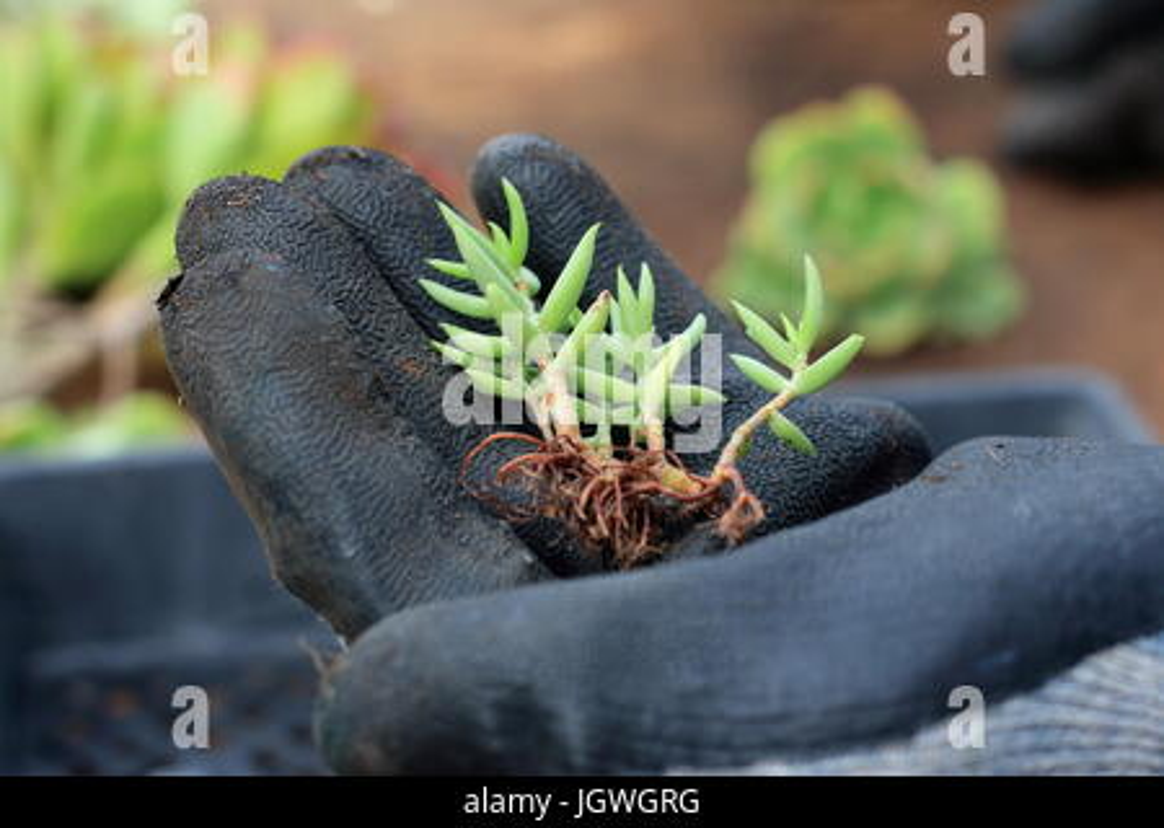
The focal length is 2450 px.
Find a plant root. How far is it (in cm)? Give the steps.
Pixel: (611, 495)
Edge pixels: (461, 472), (761, 518)
Size in pixels = √((761 - 461)² + (518 - 472)²) = 304 px
Real size ≈ 5.0 cm
Distance from the camera = focal length × real size / size in pixels = 2450 × 5.0 / 304 = 40.3 cm
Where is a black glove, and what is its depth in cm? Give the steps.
Pixel: (378, 386)
Edge pixels: (166, 324), (911, 474)
Size in pixels = √((911 - 166)² + (474 - 324)²) = 760 px
Real size ≈ 12.1 cm
Distance from the camera = focal length × real size / size in pixels = 2450 × 12.1 / 760 = 39.0 cm
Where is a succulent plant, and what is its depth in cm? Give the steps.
Pixel: (611, 389)
Edge pixels: (420, 280), (813, 451)
Size in pixels = √((813 - 420)² + (451 - 280)²) = 429 px
Real size ≈ 7.1 cm
Distance from the camera = focal length × real size / size in pixels = 2450 × 7.1 / 429 = 40.5 cm
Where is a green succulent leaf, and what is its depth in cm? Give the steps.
Pixel: (567, 285)
Edge pixels: (544, 332), (598, 226)
Size in pixels = √((598 - 544)² + (332 - 226)²) = 119 px
Real size ≈ 2.0 cm
Distance from the camera = focal length × real size / size in pixels = 2450 × 2.0 / 119 = 41.2 cm
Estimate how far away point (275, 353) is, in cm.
38.2
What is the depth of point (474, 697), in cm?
34.6
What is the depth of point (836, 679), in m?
0.346
